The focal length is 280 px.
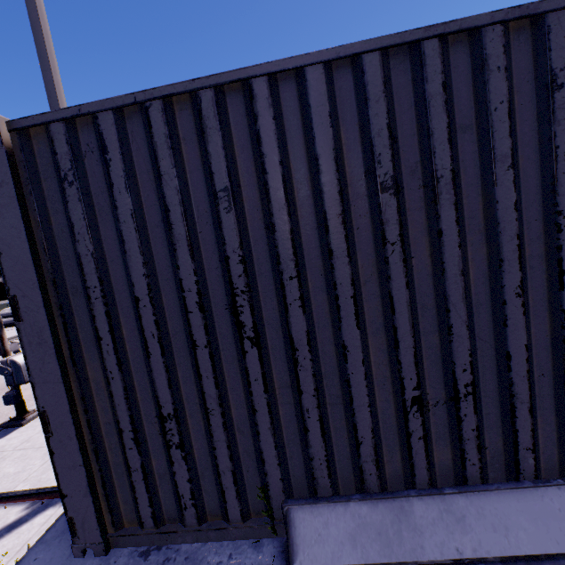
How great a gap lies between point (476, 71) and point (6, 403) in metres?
10.4

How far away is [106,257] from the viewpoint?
5.38 ft

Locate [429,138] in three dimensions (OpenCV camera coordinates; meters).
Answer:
(0.73, -0.71, 1.41)

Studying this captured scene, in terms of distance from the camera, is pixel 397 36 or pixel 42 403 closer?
pixel 397 36

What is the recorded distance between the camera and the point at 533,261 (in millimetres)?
1468

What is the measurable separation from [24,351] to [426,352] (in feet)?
7.54

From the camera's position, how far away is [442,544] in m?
1.49

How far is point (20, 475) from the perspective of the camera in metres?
5.08

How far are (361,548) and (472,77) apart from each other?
2.47 metres

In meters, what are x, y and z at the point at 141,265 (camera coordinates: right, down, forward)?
(-0.79, -0.09, 1.60)

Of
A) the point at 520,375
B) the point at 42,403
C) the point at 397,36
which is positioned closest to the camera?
the point at 397,36

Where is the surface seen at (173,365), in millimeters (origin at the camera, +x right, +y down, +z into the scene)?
(-640, 488, 1678)

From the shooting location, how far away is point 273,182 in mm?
1488

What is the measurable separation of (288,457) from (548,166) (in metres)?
2.07

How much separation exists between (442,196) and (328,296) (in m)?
0.76

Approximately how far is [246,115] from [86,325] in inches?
59.4

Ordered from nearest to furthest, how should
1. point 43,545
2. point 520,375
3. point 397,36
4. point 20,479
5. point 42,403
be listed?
point 397,36, point 520,375, point 42,403, point 43,545, point 20,479

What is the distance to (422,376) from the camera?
157 cm

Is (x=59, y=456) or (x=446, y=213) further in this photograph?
(x=59, y=456)

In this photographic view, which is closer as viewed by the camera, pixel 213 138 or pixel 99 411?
pixel 213 138

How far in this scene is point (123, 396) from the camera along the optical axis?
1699 mm

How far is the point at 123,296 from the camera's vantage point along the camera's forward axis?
1659 mm

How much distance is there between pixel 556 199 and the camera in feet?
4.58
